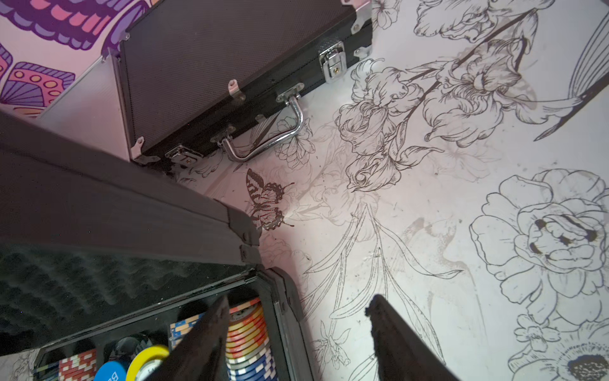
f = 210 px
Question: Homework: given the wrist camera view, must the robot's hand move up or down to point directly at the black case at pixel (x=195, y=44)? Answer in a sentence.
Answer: Head up to aim at the black case at pixel (x=195, y=44).

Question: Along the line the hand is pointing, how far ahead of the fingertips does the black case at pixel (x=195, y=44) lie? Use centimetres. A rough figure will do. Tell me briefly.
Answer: 24 cm along the approach axis.

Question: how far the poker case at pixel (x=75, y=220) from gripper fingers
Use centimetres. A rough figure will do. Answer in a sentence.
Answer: That's about 9 cm.

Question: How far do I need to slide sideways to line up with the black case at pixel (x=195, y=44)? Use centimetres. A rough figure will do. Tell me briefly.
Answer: About 13 cm left, I think.

